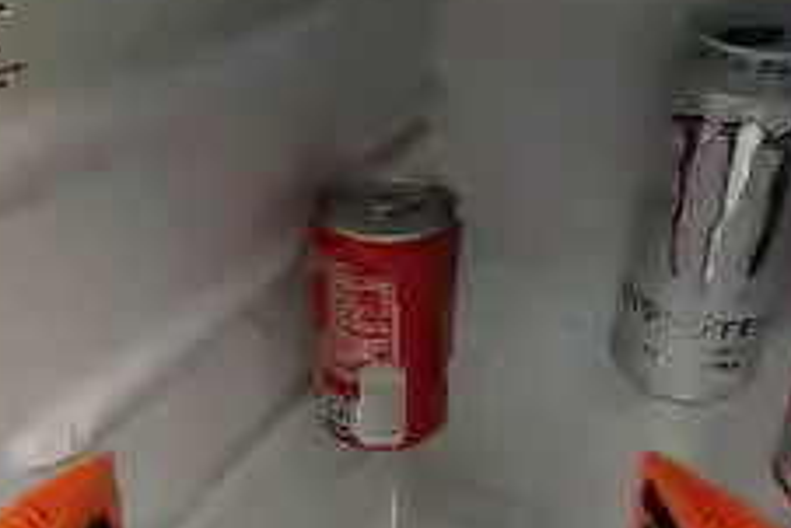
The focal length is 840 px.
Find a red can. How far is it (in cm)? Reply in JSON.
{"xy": [390, 316], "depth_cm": 30.5}
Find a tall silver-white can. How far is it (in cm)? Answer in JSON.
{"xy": [729, 211], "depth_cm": 31.0}
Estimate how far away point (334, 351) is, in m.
0.322
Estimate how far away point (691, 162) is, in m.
0.311
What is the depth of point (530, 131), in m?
0.405
